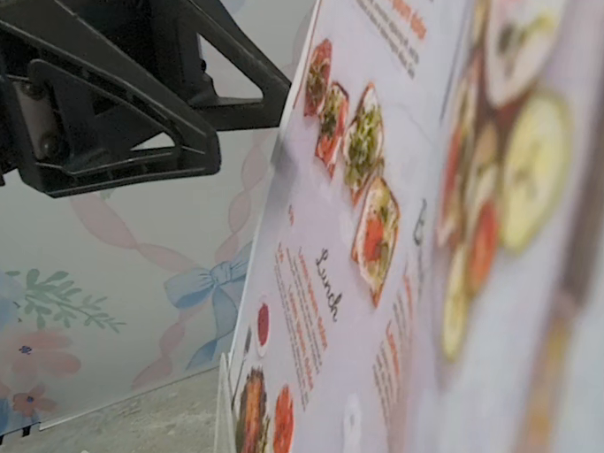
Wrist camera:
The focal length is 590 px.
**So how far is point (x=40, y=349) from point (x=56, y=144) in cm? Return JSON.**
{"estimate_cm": 60.1}

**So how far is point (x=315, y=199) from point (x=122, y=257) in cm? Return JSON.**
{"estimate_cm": 59.9}

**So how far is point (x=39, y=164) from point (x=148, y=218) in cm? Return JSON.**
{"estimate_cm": 50.2}

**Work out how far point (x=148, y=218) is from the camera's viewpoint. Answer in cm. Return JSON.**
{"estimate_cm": 72.4}

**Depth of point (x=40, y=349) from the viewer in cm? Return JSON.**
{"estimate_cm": 76.5}

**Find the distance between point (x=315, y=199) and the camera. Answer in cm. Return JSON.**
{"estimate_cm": 17.6}

